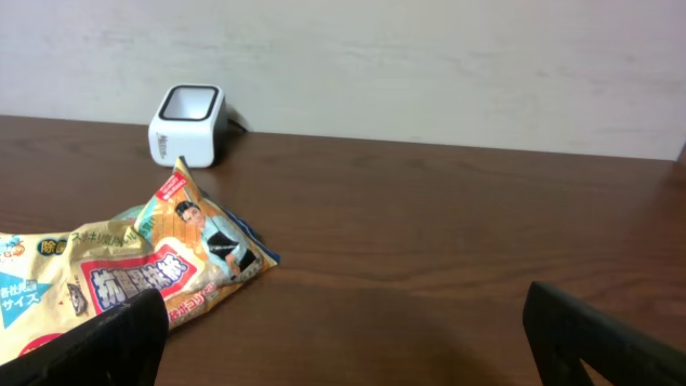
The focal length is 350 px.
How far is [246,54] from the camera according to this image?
540mm

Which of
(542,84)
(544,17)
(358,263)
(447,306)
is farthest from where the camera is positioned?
(542,84)

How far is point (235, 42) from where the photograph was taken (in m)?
0.533

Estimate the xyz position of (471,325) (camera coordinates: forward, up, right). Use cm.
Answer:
(28.4, -10.8, 10.3)

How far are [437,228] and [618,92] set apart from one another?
1.298 feet

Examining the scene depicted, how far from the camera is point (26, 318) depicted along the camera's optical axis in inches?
8.87

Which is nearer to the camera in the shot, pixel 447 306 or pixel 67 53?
pixel 447 306

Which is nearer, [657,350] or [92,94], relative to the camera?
[657,350]

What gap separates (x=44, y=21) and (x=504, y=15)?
0.693 meters

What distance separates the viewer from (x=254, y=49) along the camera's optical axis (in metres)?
0.536

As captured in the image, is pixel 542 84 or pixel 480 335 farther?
pixel 542 84

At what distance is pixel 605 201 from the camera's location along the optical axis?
46.1cm

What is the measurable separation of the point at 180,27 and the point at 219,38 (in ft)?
0.199

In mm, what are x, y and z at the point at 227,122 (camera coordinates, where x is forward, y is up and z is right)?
(601, 121, -199)

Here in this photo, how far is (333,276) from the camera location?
326 millimetres

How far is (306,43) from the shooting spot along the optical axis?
1.731ft

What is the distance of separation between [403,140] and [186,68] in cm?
37.2

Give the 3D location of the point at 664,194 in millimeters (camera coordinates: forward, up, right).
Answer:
(486, -2, 445)

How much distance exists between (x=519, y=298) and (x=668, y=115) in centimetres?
47.4

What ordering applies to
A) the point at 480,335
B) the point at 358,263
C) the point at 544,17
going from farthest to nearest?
the point at 544,17
the point at 358,263
the point at 480,335

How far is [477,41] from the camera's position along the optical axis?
0.512 meters

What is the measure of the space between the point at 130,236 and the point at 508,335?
1.003 feet

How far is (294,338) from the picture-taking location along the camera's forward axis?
26.7 cm
